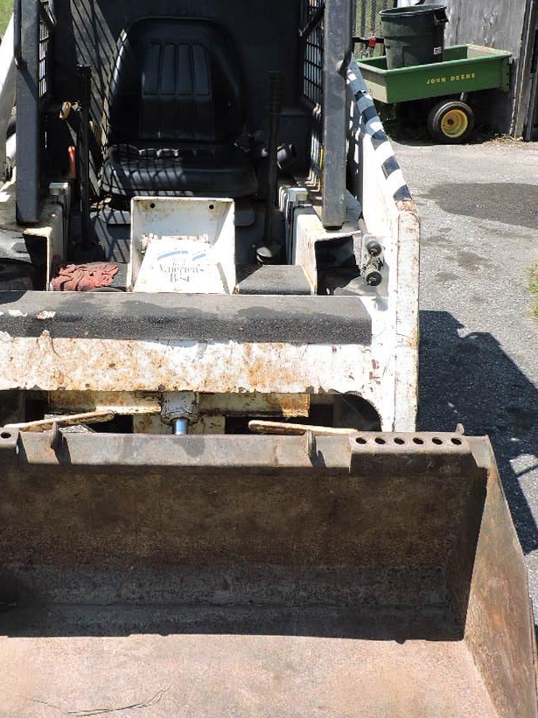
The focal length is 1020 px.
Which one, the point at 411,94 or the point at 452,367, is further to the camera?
the point at 411,94

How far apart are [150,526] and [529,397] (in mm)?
2863

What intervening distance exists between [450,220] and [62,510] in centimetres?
656

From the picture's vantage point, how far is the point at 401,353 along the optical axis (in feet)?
11.5

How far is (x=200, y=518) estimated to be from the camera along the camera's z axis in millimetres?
3183

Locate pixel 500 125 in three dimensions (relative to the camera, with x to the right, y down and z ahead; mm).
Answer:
(2968, -3009, 13268)

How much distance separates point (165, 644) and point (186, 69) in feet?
9.80

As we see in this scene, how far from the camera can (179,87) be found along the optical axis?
498 centimetres

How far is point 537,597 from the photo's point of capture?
3760 mm

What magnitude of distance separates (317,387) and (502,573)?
0.90m

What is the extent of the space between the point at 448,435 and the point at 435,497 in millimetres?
195

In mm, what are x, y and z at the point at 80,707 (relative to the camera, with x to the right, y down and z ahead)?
(-517, 945, 2836)

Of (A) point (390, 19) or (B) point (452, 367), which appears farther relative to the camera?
(A) point (390, 19)

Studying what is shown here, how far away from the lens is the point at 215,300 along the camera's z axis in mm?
3598

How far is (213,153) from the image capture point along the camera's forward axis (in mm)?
4966

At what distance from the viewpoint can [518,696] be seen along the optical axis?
276 centimetres

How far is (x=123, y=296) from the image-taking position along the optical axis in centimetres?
363

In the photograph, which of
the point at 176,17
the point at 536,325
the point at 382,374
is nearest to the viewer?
the point at 382,374

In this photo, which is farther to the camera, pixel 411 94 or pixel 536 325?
pixel 411 94

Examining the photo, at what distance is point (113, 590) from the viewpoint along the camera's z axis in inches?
126

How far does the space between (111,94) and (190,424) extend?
2.15m

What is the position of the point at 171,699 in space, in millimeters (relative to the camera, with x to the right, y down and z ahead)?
(-272, 936, 2899)

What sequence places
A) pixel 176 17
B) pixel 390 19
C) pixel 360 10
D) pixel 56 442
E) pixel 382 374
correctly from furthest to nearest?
pixel 360 10, pixel 390 19, pixel 176 17, pixel 382 374, pixel 56 442
